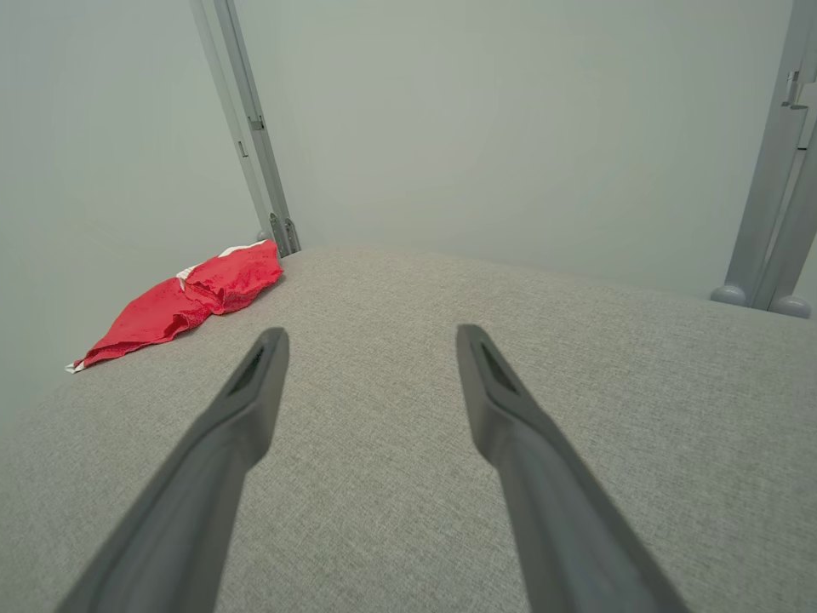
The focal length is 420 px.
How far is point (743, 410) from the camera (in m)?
0.229
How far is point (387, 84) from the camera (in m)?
0.776
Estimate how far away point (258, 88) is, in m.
1.019
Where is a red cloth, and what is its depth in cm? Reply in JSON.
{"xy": [244, 266], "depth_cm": 50.3}
